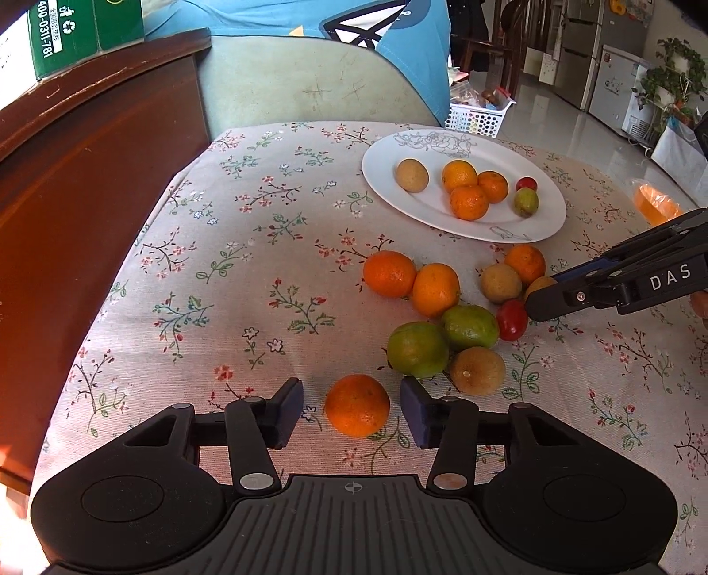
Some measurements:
Operator: Please report the distance between the lens and the point at 623,321.
Options: 64 cm | 11 cm | 35 cm | 19 cm
Robot: 19 cm
Operator: Looking at this photo, what's the depth of the point at 396,366?
Options: 16 cm | 3 cm | 5 cm | 9 cm
Robot: 16 cm
Operator: Could you check if the point at 151,224 is closer to the camera than 60 cm?
Options: No | Yes
Robot: Yes
Operator: Depth estimate for the point at 340,77, please.
Options: 63 cm | 34 cm | 18 cm
Robot: 34 cm
Operator: Tell me if the point at 87,304 is farther away than the point at 380,434.
Options: No | Yes
Robot: Yes
Operator: Along the viewing direction, how far away is the point at 490,74?
Options: 205 cm | 378 cm
Robot: 205 cm
